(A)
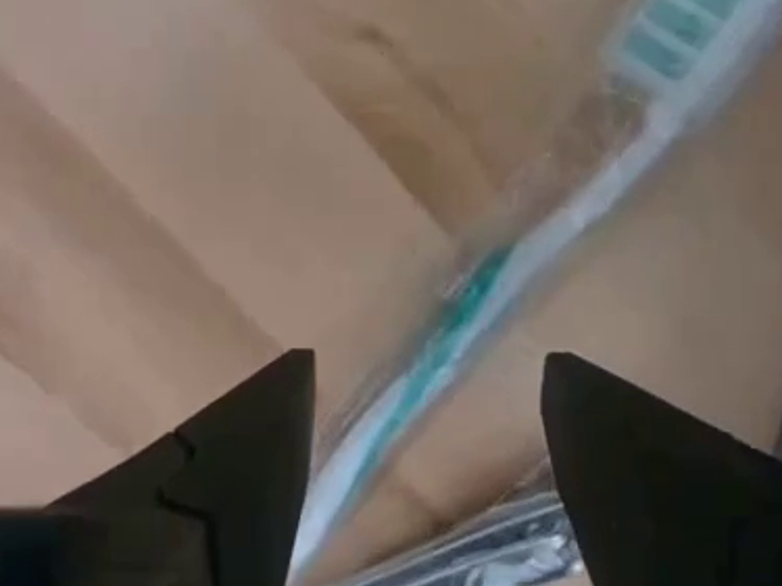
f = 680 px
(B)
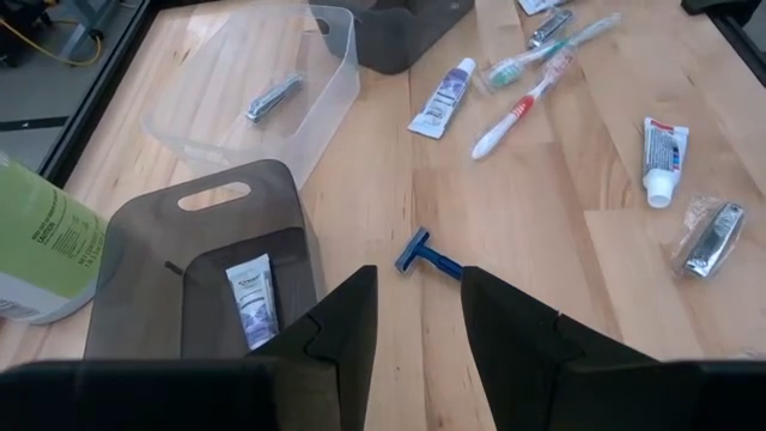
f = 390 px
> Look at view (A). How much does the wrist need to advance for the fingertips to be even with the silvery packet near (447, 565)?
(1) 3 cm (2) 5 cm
(1) 3 cm
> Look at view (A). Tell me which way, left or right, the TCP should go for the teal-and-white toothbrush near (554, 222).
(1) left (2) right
(2) right
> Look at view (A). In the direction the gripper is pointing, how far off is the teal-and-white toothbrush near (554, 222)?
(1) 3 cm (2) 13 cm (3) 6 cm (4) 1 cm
(1) 3 cm
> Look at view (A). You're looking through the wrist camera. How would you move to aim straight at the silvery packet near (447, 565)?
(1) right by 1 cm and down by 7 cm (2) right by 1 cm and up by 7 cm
(1) right by 1 cm and down by 7 cm
